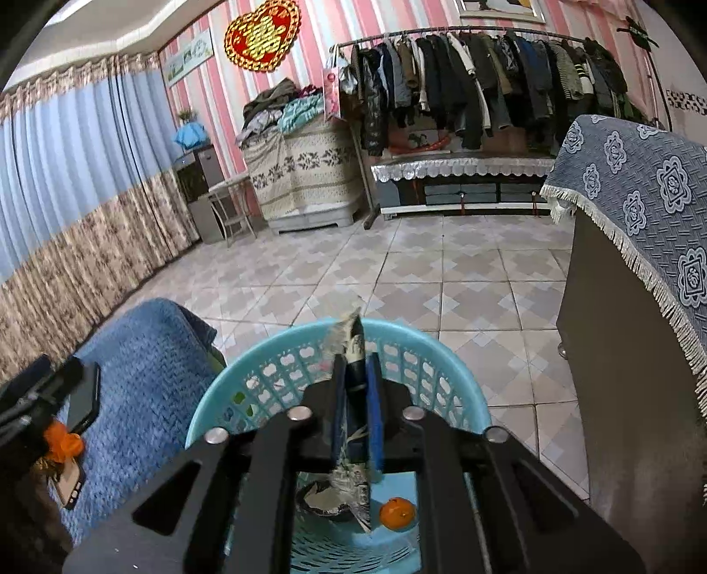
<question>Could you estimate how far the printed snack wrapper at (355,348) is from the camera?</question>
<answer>0.12 metres</answer>
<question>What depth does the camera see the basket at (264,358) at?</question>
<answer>0.27 metres</answer>
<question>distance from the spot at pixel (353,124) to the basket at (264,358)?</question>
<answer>1.92 metres</answer>
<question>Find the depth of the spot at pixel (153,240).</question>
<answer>2.20 metres</answer>
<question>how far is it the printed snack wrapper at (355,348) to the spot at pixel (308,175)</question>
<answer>1.87 metres</answer>
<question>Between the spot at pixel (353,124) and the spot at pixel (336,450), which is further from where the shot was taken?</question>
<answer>The spot at pixel (353,124)</answer>
